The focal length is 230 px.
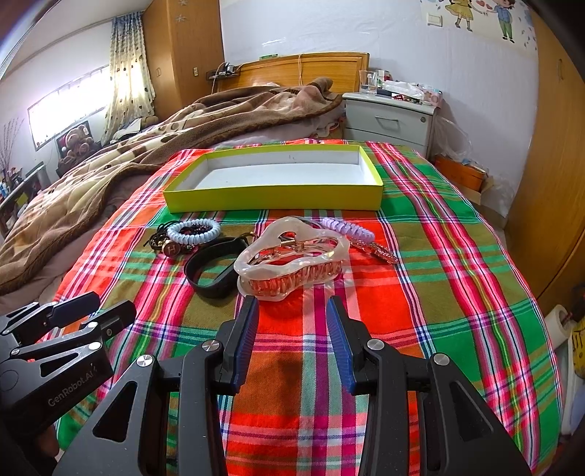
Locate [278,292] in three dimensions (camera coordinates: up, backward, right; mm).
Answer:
(-34, -164, -9)

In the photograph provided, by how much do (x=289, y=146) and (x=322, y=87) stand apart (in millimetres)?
795

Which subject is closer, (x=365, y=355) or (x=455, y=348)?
(x=365, y=355)

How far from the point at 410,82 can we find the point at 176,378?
148.0 centimetres

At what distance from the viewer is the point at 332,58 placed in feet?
3.31

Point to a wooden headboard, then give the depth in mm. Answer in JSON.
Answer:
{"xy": [293, 70], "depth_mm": 1215}

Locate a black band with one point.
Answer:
(210, 271)

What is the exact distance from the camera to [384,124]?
2.572 ft

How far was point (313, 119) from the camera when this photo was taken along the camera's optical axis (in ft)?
2.55

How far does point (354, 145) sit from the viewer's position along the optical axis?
0.34 m

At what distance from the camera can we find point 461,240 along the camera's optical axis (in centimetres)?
20.4

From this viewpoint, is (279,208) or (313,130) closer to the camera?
(279,208)

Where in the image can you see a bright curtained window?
(70, 106)

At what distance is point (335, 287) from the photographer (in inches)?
7.00

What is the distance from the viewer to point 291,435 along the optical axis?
0.313 feet

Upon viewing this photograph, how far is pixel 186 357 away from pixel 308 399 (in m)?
0.08

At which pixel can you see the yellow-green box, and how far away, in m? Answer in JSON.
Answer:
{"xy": [274, 198], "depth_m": 0.251}

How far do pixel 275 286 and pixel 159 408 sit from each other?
0.381ft

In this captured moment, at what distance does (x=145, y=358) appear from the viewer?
0.07 m

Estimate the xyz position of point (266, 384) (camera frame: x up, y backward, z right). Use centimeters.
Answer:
(-8.5, -12.0, -1.5)

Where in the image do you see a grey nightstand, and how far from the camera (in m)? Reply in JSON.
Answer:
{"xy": [388, 117], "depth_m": 0.756}
